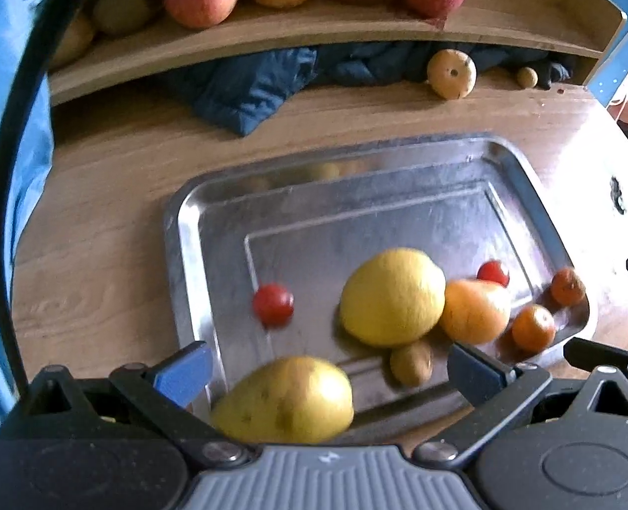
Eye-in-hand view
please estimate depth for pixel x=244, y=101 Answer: 11.3 in
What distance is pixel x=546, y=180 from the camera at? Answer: 11.8 in
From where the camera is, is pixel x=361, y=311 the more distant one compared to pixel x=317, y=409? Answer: Yes
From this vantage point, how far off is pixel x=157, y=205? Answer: 10.4 in
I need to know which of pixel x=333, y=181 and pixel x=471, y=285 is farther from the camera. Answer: Pixel x=333, y=181
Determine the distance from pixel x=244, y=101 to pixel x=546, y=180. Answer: 11.4 in
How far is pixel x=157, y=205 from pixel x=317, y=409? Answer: 7.6 in
